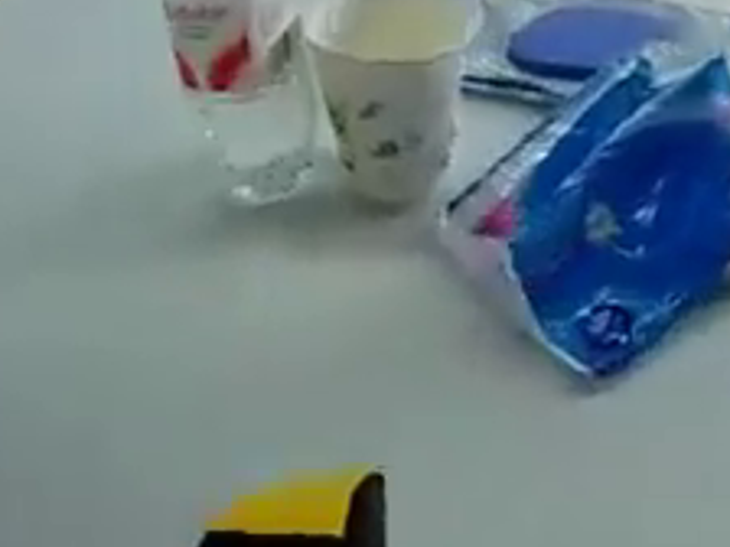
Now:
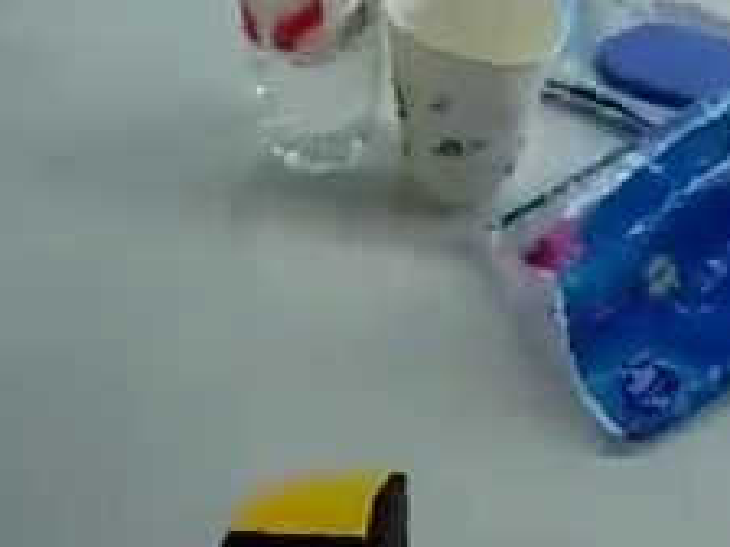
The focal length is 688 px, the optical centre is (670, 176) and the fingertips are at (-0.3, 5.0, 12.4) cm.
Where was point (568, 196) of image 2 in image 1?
[502, 176]
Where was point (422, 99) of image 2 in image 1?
[353, 109]
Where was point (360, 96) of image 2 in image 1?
[298, 122]
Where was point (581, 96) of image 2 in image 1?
[501, 86]
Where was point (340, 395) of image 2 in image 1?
[324, 394]
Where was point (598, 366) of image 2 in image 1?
[556, 315]
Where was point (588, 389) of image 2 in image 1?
[550, 337]
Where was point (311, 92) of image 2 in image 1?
[252, 127]
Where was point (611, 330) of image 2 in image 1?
[563, 281]
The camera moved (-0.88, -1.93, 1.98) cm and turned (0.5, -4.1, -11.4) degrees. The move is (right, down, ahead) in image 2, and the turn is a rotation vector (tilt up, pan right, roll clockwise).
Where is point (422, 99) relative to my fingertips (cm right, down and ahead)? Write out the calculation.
Match in image 1: (353, 109)
Lens distortion: too large to triangulate
Depth by eye ≈ 24.4 cm
Right of the camera ≈ -9.3 cm
Down from the camera ≈ -2.9 cm
From the fingertips = (right, down, depth) - fingertips = (-9.3, -2.9, 24.4) - (-0.3, 5.0, 12.4) = (-9.0, -7.9, 12.0) cm
If I closed now, would that point be between the fingertips? no
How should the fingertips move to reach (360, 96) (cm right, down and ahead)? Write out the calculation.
Match in image 1: (298, 122)
Lens distortion: too large to triangulate
Depth by eye ≈ 26.3 cm
Right of the camera ≈ -12.8 cm
Down from the camera ≈ -3.3 cm
From the fingertips = (right, down, depth) - fingertips = (-12.8, -3.3, 26.3) - (-0.3, 5.0, 12.4) = (-12.5, -8.3, 13.9) cm
If I closed now, would that point be between the fingertips? no
